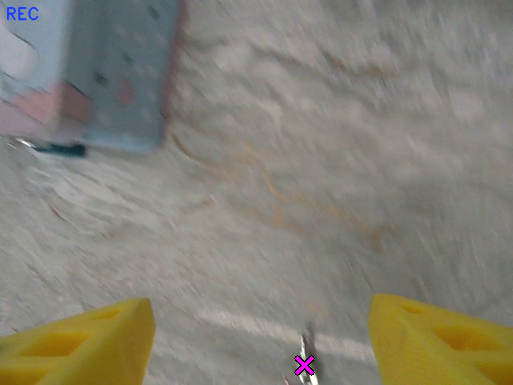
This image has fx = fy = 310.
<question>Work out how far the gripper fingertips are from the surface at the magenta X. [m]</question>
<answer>0.093 meters.</answer>
